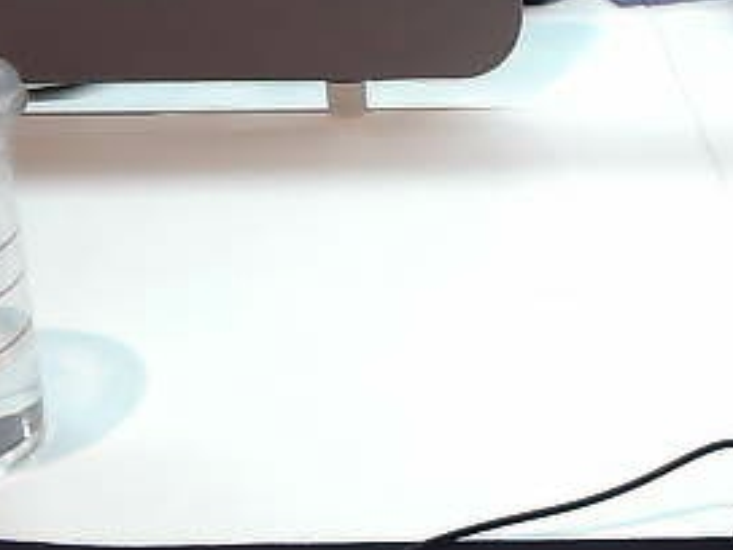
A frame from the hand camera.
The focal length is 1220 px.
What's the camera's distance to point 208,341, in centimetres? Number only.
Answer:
47.8
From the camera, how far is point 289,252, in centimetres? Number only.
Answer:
54.8
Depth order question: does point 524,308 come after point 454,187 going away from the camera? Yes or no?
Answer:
No.
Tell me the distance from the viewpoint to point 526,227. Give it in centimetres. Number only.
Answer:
55.3
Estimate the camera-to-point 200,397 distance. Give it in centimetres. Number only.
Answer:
44.1
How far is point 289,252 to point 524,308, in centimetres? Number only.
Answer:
11.8
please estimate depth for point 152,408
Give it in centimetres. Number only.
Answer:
43.8
